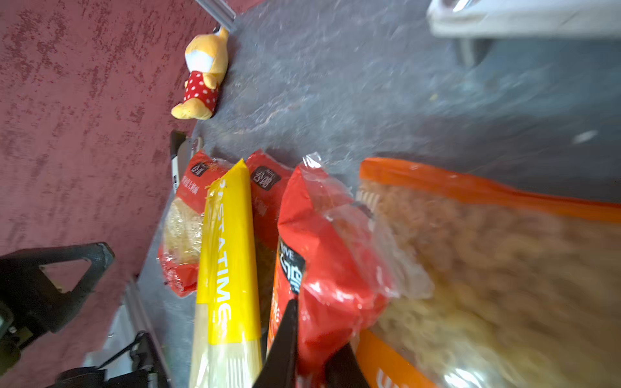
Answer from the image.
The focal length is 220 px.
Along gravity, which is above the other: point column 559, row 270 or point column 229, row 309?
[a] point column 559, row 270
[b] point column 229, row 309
b
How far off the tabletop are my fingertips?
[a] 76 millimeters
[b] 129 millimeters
b
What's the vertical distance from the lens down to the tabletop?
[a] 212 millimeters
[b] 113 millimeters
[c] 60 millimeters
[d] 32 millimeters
a
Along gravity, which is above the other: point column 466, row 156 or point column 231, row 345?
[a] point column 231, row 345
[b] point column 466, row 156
a
